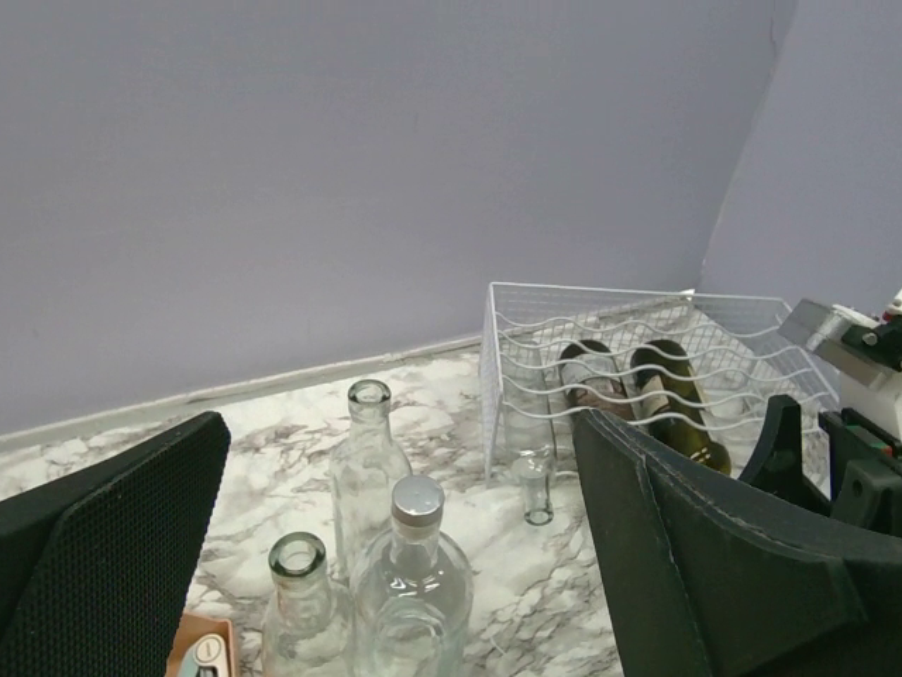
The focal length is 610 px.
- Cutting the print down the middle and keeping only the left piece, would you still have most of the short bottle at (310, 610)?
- yes
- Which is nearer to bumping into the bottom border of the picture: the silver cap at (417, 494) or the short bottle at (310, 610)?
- the short bottle
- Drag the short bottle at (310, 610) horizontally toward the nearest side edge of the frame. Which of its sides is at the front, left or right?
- left
